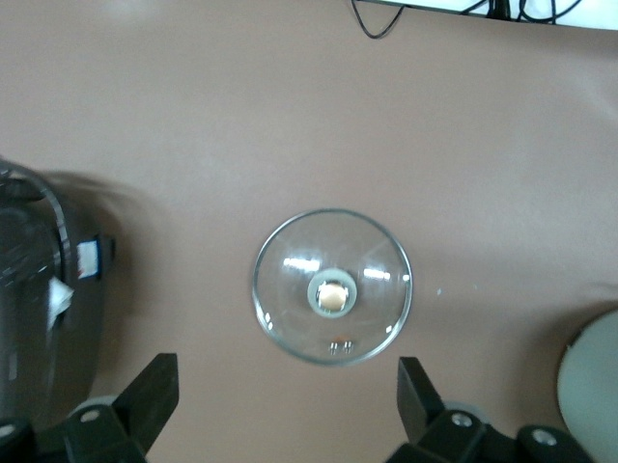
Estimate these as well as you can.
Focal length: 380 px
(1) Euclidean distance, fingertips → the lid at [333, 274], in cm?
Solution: 37.3cm
